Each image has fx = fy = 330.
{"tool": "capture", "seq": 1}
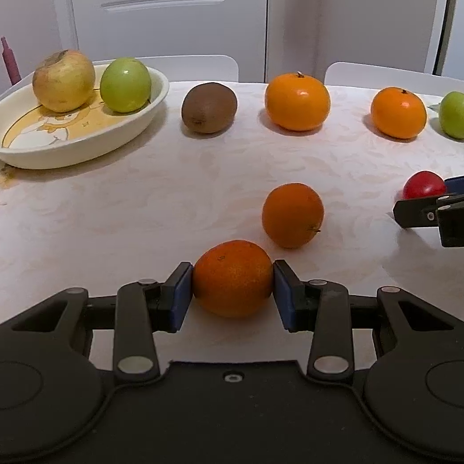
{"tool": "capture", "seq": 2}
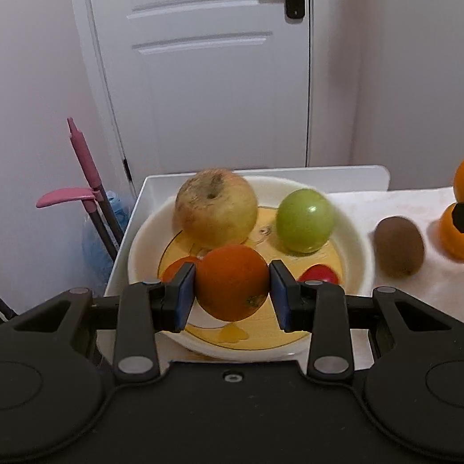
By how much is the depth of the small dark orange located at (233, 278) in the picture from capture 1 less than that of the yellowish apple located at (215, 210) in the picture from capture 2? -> 5.4 inches
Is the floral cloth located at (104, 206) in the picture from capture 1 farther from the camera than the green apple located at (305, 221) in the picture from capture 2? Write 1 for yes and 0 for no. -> 0
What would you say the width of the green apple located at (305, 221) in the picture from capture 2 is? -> About 2.1 inches
